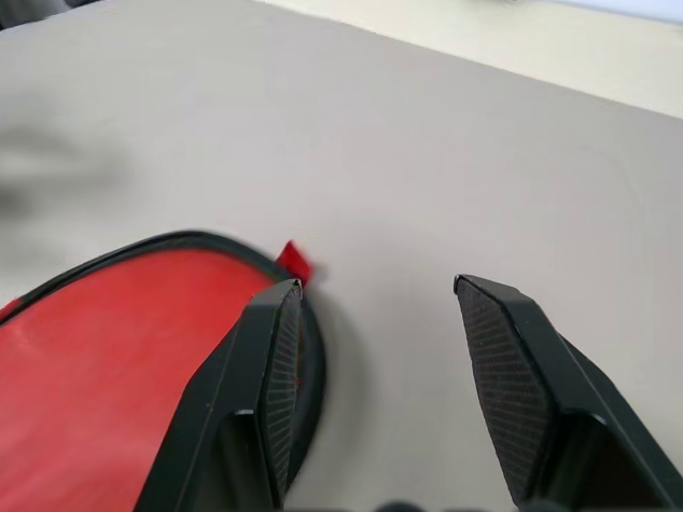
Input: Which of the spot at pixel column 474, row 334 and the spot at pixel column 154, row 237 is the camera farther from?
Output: The spot at pixel column 154, row 237.
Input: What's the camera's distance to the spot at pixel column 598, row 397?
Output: 6.2 cm.
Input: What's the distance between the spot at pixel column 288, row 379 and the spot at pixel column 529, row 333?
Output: 4.3 cm.
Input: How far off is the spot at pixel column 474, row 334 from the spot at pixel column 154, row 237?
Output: 23.7 cm.
